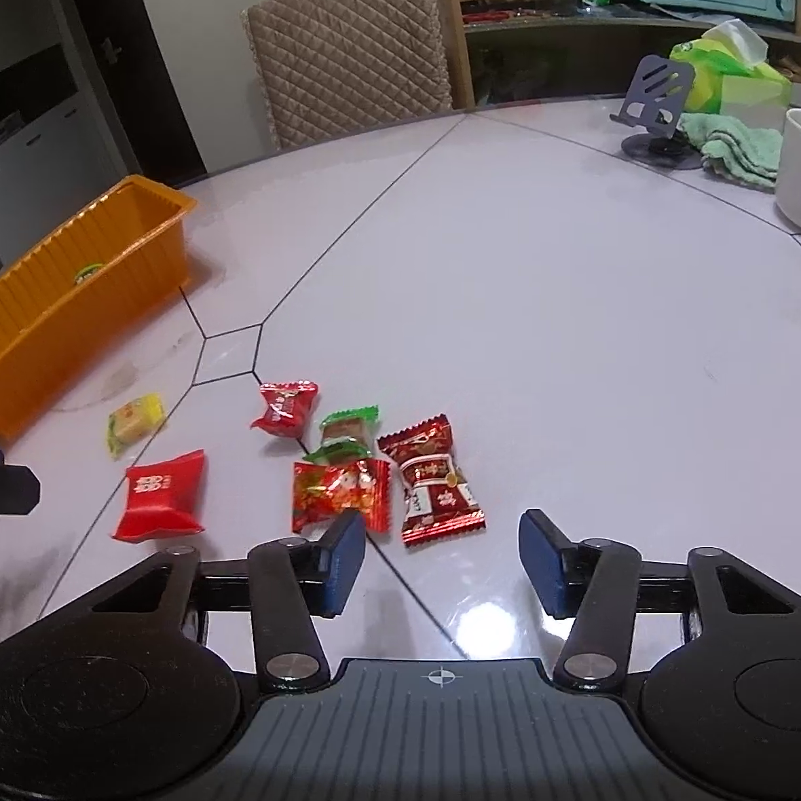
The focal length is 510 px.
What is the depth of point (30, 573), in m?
0.22
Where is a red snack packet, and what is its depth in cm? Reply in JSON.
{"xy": [440, 499], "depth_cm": 20.7}
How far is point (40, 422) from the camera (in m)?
0.31
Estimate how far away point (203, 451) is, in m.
0.25
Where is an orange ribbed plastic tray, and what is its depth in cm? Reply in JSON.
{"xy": [17, 347], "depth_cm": 26.9}
